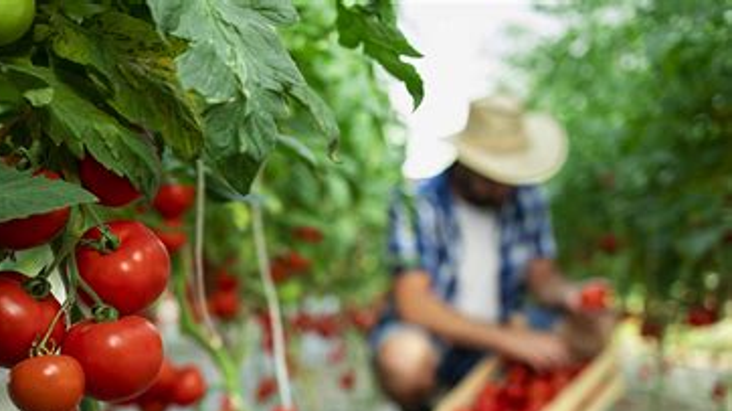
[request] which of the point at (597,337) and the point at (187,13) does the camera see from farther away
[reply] point at (597,337)
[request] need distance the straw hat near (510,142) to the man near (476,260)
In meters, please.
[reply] 0.4
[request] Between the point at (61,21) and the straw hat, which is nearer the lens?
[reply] point at (61,21)
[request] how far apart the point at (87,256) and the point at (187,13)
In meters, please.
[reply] 0.3
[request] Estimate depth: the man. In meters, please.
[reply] 3.0
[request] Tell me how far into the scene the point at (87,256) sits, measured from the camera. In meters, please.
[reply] 1.3
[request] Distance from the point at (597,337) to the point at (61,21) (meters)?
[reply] 2.1
